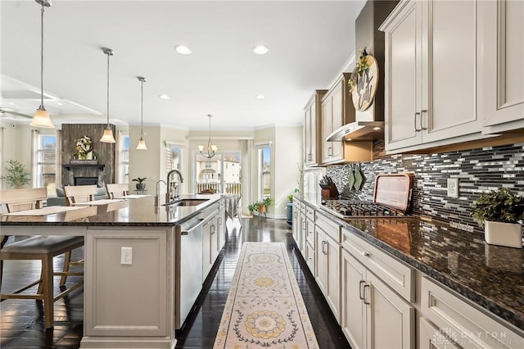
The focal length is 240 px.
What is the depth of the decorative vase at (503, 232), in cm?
104.2
